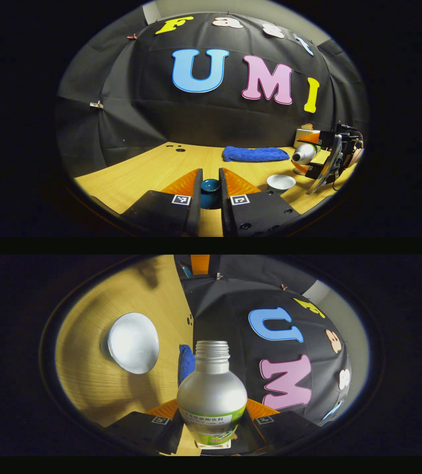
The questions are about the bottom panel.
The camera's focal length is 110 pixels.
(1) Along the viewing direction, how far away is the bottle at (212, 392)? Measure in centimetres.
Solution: around 8 centimetres
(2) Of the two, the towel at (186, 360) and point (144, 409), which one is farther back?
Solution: the towel at (186, 360)
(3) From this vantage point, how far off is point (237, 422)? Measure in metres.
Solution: around 0.09 metres
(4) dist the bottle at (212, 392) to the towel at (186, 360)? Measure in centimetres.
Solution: around 32 centimetres
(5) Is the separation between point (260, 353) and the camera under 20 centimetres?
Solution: no
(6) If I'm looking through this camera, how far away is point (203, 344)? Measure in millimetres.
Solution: around 87 millimetres
